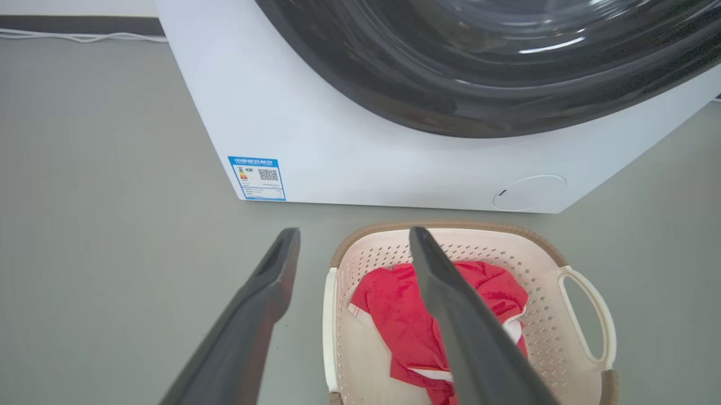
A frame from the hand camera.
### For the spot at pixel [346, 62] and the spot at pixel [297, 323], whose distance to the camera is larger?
the spot at pixel [297, 323]

